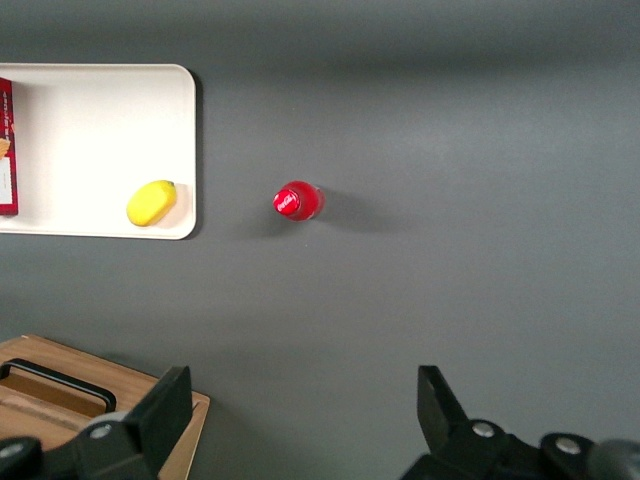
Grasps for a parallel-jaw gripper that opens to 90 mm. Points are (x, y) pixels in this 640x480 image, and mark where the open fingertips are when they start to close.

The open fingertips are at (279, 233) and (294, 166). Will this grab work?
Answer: Yes

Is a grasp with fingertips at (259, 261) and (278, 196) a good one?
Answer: No

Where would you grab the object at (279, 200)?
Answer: [[295, 176], [297, 226]]

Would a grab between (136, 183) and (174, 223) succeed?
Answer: Yes

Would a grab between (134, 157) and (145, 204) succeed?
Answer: No

